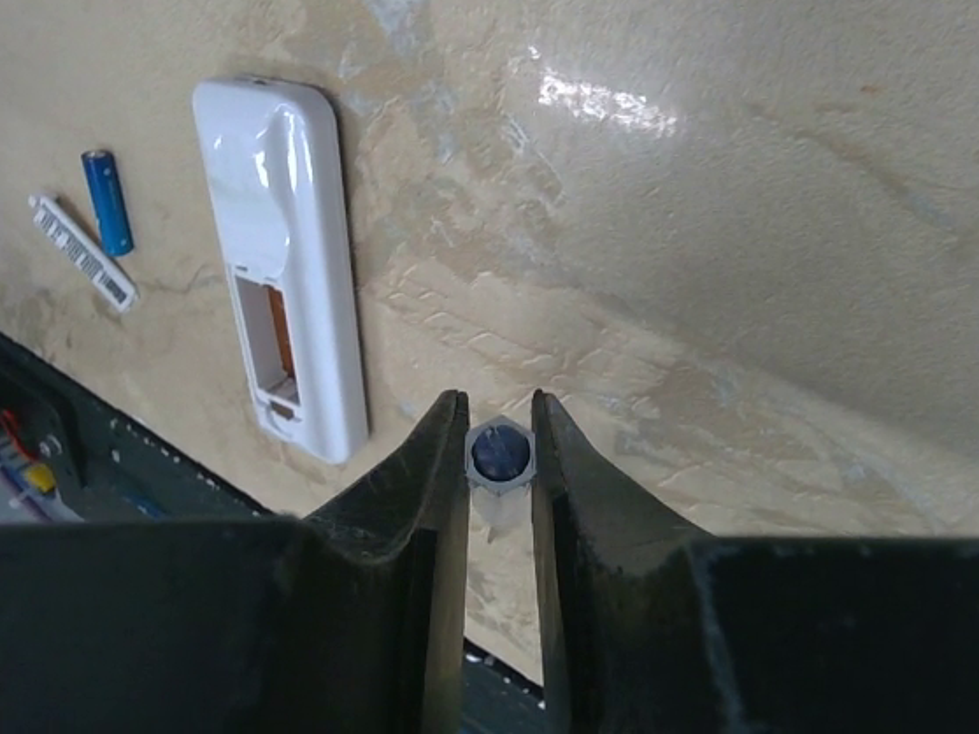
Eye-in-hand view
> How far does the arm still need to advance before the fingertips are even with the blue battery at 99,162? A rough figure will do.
0.13 meters.
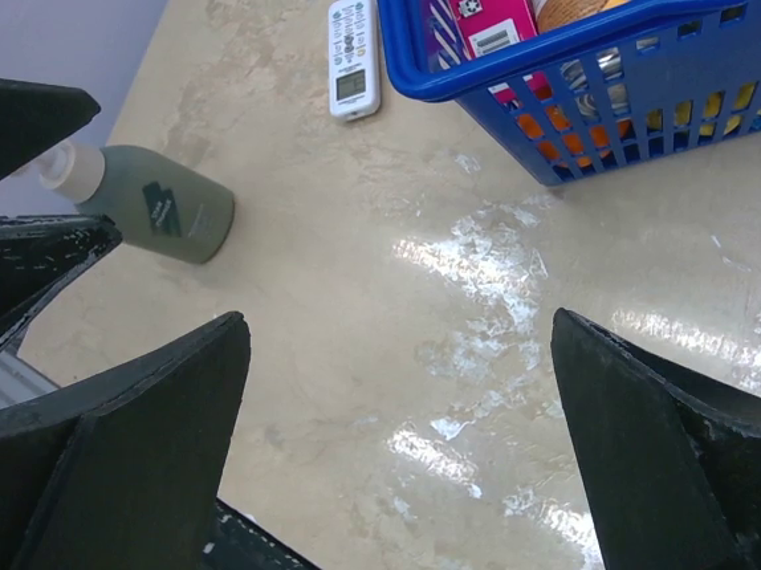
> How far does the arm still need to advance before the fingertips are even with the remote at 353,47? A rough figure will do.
0.39 meters.
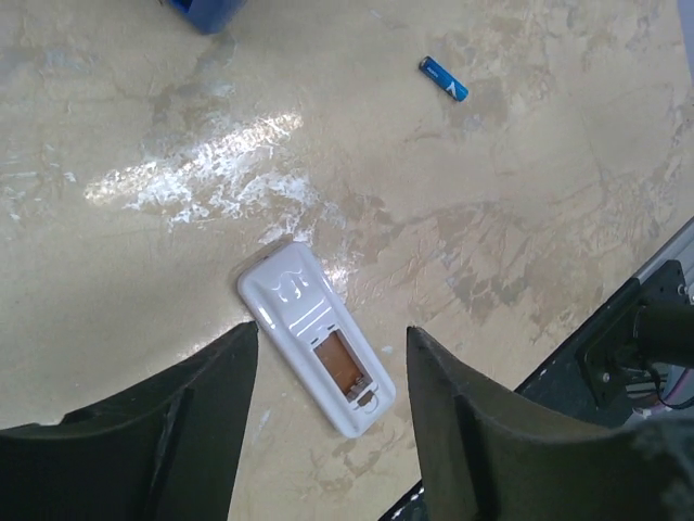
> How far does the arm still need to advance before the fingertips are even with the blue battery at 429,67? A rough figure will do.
0.23 meters.
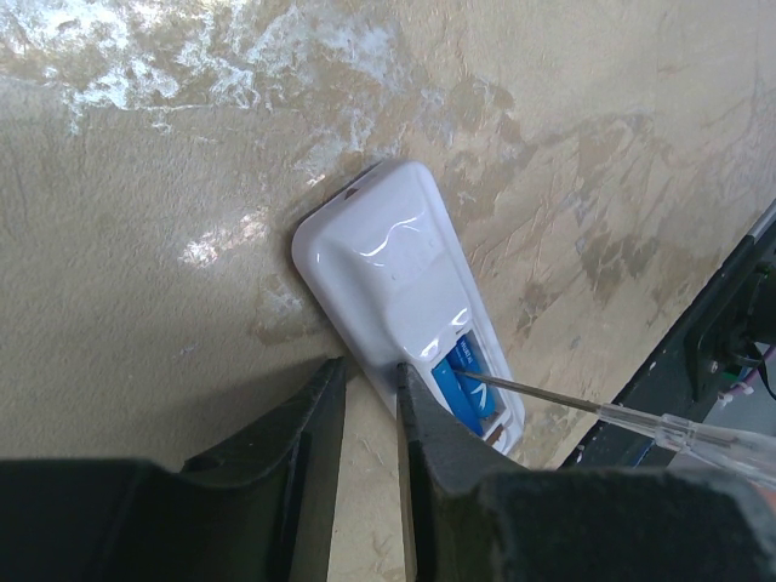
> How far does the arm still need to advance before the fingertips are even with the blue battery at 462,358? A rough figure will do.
0.01 meters.
